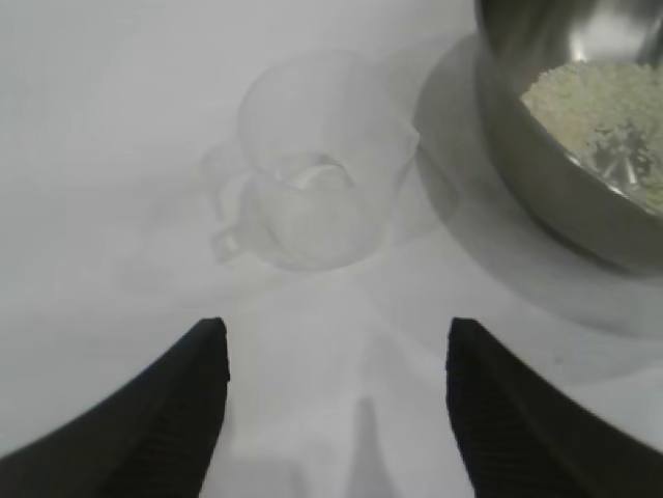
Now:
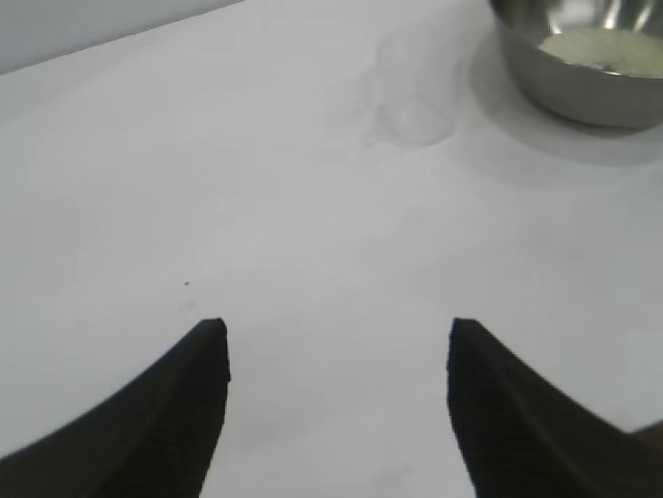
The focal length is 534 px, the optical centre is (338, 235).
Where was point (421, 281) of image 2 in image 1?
out of view
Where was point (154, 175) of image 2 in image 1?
out of view
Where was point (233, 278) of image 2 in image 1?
out of view
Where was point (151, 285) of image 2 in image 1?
out of view
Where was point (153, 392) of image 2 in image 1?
on the gripper
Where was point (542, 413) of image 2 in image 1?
on the gripper
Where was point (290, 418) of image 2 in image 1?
out of view
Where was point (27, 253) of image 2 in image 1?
out of view
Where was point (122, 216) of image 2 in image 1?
out of view
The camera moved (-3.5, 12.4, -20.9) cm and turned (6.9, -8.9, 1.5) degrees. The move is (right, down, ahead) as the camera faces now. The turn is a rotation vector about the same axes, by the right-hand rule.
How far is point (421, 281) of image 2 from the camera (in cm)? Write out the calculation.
Match in image 1: out of view, so can't triangulate
Depth ≈ 38.5 cm
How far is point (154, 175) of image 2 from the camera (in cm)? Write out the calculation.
Match in image 1: out of view, so can't triangulate
Depth ≈ 47.2 cm
